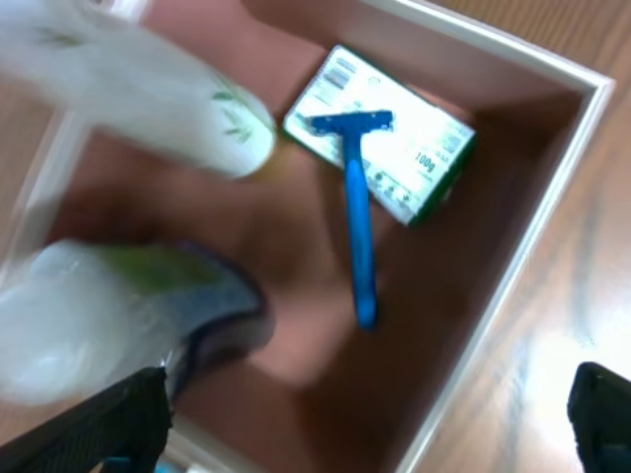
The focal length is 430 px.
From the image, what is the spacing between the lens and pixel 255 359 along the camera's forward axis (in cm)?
26.3

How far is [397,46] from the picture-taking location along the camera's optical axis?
7.49 inches

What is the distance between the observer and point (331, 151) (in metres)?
0.225

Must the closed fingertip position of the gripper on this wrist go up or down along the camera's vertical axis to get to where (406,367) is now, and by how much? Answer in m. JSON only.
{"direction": "down", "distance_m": 0.039}

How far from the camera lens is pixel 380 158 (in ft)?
0.709

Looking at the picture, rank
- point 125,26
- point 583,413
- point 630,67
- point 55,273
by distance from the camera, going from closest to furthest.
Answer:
point 583,413
point 125,26
point 55,273
point 630,67

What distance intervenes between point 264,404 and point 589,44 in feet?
0.857

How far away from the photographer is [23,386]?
0.144m

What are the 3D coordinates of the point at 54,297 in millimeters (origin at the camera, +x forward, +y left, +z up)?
(166, 95, -22)

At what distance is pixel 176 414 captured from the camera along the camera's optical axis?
0.195 metres

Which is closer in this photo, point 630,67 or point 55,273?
point 55,273

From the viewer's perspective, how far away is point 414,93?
21.3 centimetres

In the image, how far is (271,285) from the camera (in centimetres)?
26.1

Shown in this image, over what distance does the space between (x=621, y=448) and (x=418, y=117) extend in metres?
0.173

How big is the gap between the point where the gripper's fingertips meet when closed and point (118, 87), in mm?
110

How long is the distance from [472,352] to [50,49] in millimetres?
153

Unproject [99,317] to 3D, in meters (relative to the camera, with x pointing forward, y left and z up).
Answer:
(0.166, 0.080, -0.030)

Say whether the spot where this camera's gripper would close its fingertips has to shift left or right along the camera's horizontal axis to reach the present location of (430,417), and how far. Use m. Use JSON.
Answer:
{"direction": "right", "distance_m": 0.033}

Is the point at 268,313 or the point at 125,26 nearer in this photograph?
the point at 125,26

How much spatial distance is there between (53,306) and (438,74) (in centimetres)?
18.5

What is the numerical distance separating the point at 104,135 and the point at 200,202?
0.070 m

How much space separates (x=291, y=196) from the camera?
0.849ft

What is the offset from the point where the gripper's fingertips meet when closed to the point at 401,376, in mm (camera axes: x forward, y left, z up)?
(141, -39, -45)

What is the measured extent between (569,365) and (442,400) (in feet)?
0.352

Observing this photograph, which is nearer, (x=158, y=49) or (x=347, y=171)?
(x=158, y=49)

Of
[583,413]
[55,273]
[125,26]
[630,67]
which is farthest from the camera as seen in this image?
[630,67]

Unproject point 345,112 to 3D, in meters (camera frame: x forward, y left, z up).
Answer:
(0.221, -0.016, 0.064)
